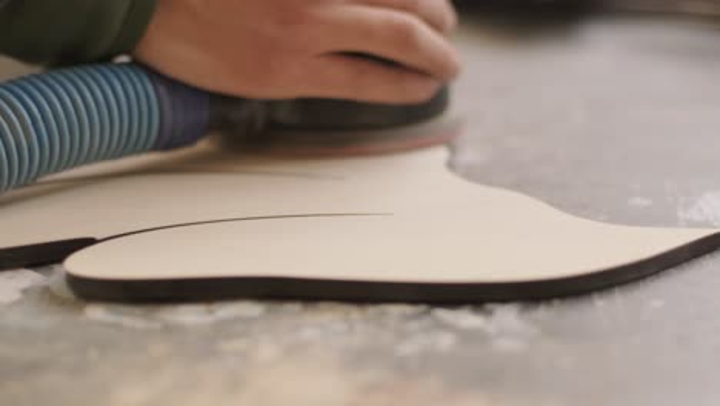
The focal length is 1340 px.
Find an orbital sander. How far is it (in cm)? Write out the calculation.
Location: (337, 125)
Opposite edges: (214, 125), (457, 125)
Size in the image = 457 - 214 = 243 px
Real size ≈ 15.0 cm
Depth = focal length · real size / size in the image = 1340 · 15.0 / 243 = 82.7 cm
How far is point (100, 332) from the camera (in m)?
0.611
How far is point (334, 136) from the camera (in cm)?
82.9
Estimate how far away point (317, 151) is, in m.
0.823
